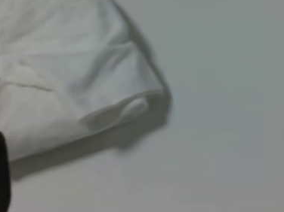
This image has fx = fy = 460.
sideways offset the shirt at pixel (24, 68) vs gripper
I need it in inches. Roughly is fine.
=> Left by 5 inches.
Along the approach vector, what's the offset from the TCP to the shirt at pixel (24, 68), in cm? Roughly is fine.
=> Around 31 centimeters.
